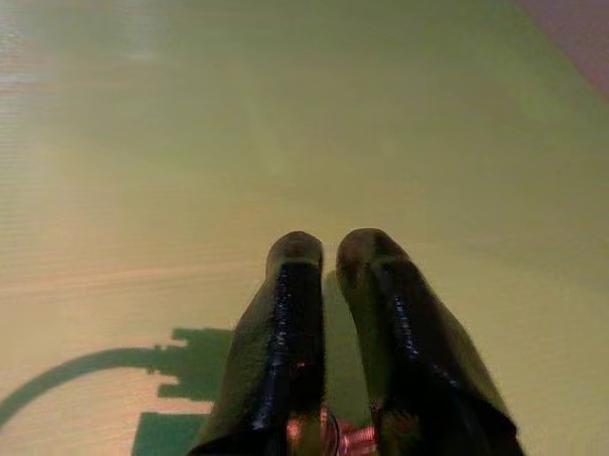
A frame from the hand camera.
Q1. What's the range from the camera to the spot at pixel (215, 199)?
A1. 169 millimeters.

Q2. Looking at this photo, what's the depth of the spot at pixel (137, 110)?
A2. 194 millimeters.

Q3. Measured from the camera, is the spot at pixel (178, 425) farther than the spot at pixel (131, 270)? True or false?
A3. False.

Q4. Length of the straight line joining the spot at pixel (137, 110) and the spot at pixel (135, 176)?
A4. 45 millimeters.

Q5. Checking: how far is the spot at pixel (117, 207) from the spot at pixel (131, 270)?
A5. 31 millimeters.

